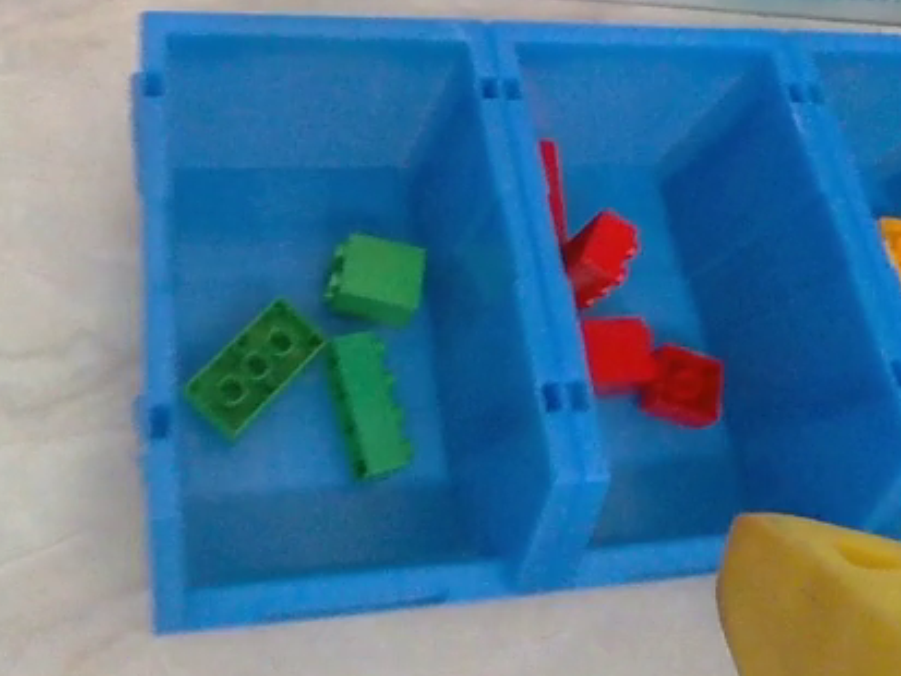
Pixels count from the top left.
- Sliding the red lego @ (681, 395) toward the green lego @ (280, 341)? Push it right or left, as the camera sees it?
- Left.
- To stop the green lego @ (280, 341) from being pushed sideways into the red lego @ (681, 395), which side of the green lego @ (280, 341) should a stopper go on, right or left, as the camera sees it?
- Right.
